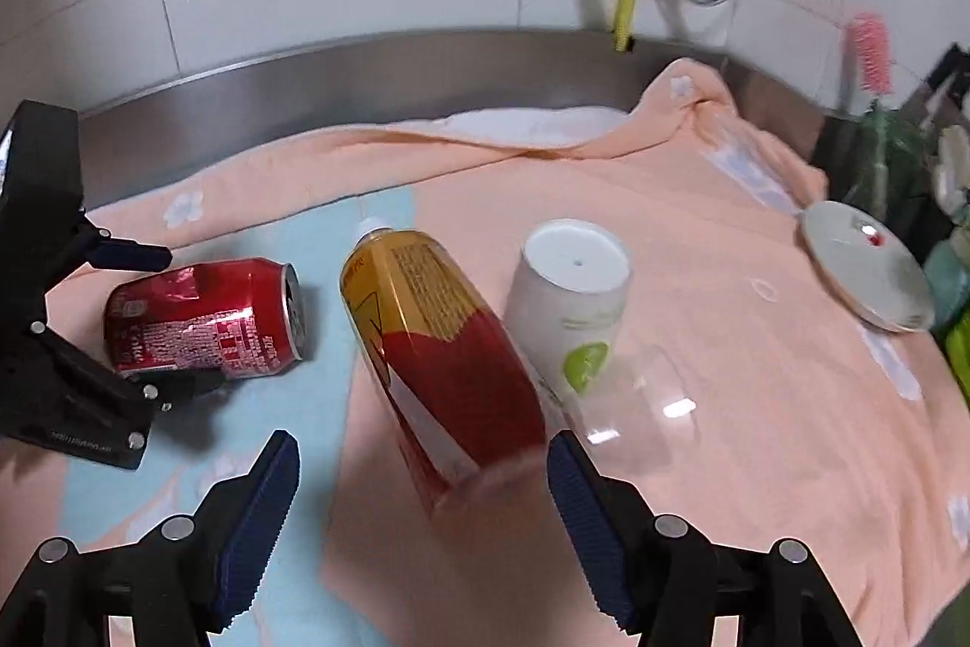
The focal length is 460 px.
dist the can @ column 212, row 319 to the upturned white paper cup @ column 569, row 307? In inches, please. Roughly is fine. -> 7 inches
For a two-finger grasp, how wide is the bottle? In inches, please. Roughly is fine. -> 2 inches
